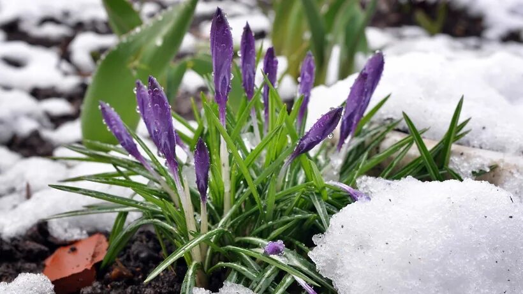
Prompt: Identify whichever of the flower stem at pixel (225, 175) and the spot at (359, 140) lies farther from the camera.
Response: In this photo, of the flower stem at pixel (225, 175) and the spot at (359, 140), the more distant one is the spot at (359, 140).

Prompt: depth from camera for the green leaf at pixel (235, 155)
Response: The green leaf at pixel (235, 155) lies at roughly 0.31 m from the camera.

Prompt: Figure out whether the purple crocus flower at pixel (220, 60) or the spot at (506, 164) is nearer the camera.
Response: Checking the spot at (506, 164) against the purple crocus flower at pixel (220, 60), the one with less depth is the purple crocus flower at pixel (220, 60).

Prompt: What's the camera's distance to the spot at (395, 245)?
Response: The z-distance from the camera to the spot at (395, 245) is 0.30 m.

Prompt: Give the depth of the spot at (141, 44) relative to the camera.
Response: The range from the camera to the spot at (141, 44) is 0.43 m.

